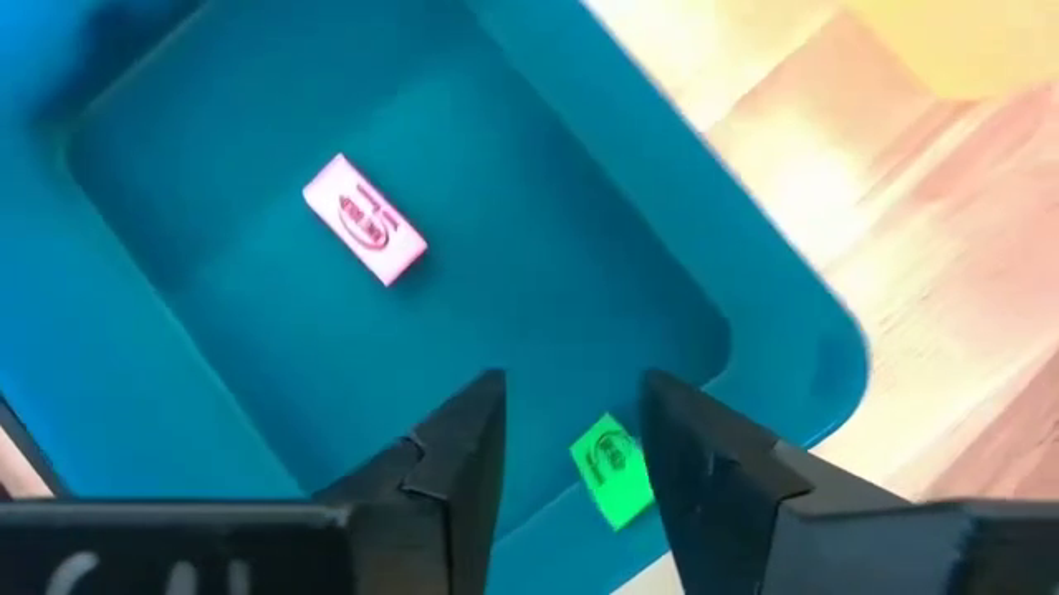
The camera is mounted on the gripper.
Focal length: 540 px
Suppose the camera were aimed squarely at the pink eraser @ [366, 218]. Which way, left or right, should it pan to center the green eraser @ [611, 473]? -> right
Suppose the pink eraser @ [366, 218] gets flicked horizontally so it crosses the whole picture before leaving. Does it go right or left? -> right
If you pan a magnifier downward starting at the photo's top edge, which of the green eraser @ [611, 473] or the pink eraser @ [366, 218] does it pass over first? -> the pink eraser
